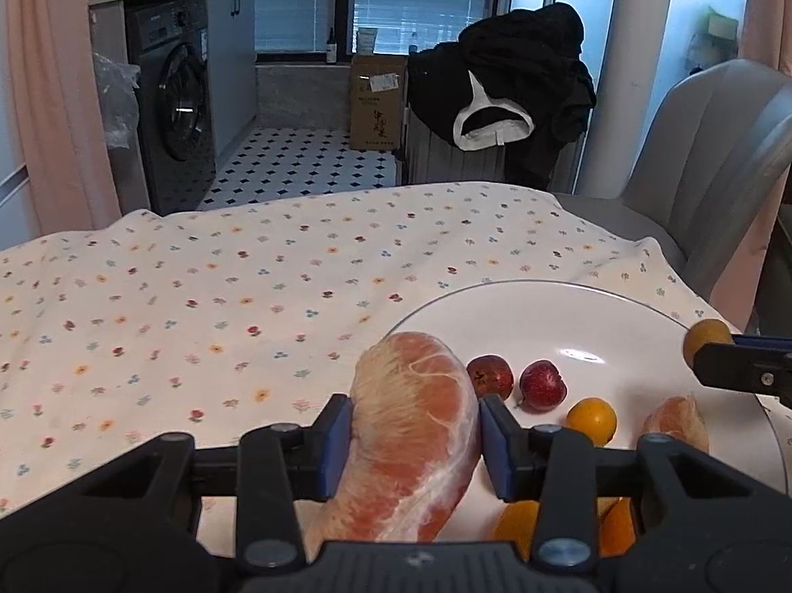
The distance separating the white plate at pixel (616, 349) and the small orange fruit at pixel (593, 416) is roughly 6.2 cm.
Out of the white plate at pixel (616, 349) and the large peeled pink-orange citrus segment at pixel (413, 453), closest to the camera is the large peeled pink-orange citrus segment.
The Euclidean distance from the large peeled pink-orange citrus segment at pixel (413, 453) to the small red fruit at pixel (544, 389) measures 13.4 cm.
